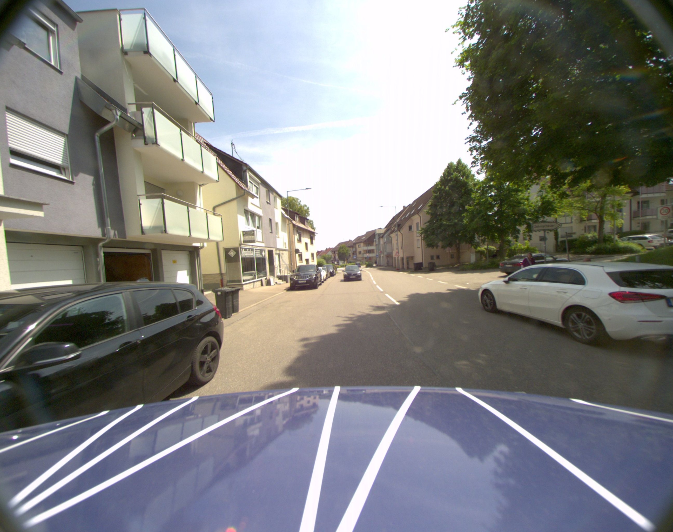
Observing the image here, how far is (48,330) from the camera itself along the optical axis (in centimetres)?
175

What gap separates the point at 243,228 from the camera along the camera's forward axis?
15.2m

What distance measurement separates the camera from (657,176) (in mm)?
10850

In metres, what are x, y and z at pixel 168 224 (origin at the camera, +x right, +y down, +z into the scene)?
(-5.54, -1.45, 7.71)

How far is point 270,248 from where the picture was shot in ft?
66.2

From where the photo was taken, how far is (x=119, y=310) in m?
2.30

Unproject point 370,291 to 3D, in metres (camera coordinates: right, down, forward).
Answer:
(1.95, 1.37, 13.97)

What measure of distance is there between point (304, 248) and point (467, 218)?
823 inches

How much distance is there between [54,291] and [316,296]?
9.26m

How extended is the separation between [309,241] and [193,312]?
34213mm

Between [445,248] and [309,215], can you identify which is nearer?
[445,248]

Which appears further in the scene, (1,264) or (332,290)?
(332,290)

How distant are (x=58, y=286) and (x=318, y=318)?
22.6ft

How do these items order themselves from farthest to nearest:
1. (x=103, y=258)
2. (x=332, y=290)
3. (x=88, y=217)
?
(x=332, y=290) → (x=103, y=258) → (x=88, y=217)

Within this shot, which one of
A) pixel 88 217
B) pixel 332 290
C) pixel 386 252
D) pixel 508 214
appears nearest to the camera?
pixel 88 217

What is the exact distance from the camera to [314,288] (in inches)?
714

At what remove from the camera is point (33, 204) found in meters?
5.27

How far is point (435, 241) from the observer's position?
30.4 metres

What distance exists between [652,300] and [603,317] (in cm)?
58

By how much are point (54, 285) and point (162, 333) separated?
6.17 metres

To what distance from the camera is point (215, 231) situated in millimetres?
10460

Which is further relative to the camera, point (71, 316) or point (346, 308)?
point (346, 308)

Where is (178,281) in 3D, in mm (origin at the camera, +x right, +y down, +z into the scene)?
(-7314, 604, 10837)
